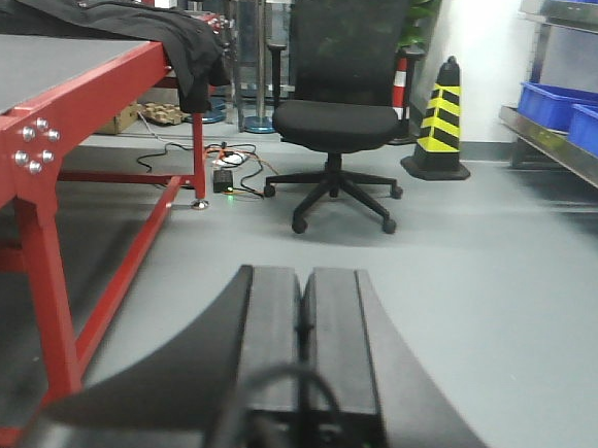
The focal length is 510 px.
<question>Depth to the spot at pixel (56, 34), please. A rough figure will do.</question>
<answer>138 cm.</answer>
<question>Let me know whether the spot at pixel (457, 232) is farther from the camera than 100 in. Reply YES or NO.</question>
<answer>NO.</answer>
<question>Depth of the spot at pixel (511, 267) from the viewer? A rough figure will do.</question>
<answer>191 cm.</answer>
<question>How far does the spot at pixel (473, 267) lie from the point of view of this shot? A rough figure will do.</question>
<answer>190 cm.</answer>
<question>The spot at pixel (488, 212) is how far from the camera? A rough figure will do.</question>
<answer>233 cm.</answer>
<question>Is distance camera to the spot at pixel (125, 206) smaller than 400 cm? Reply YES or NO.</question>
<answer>YES.</answer>
